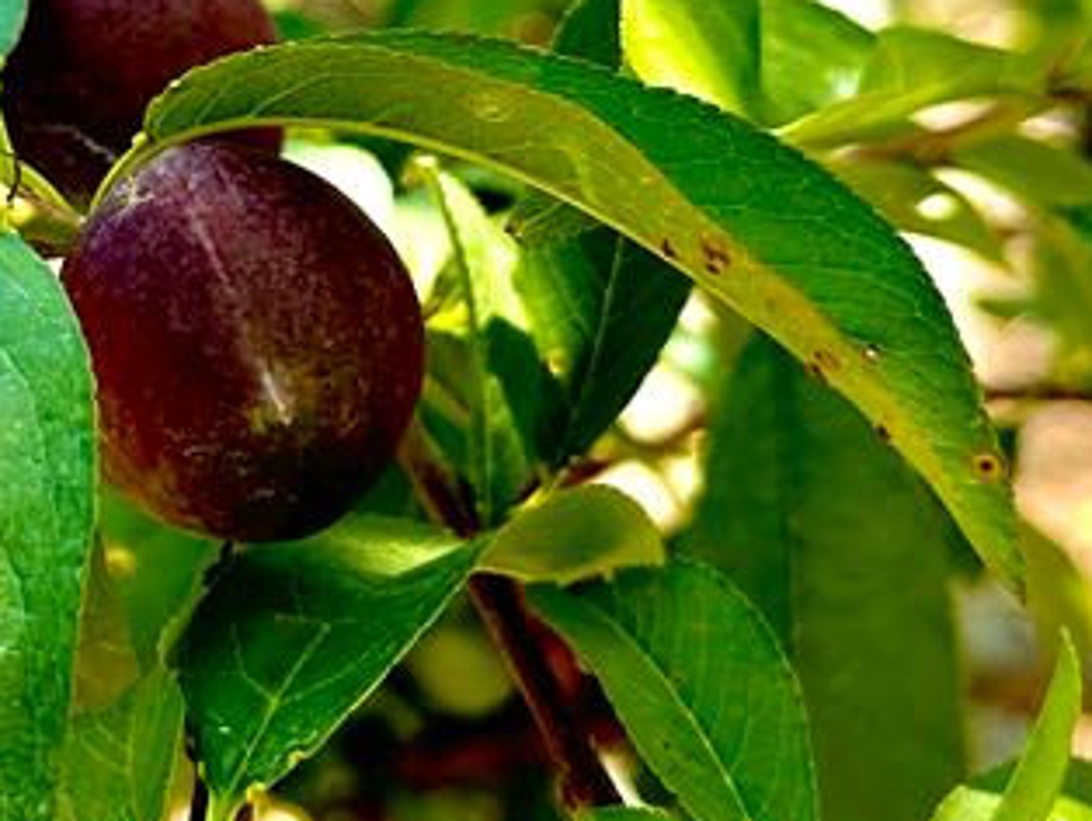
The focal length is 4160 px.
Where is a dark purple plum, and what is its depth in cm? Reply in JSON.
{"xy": [245, 342], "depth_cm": 42.7}
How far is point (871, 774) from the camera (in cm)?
51.7
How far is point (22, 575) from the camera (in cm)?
38.2
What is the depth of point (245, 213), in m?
0.44
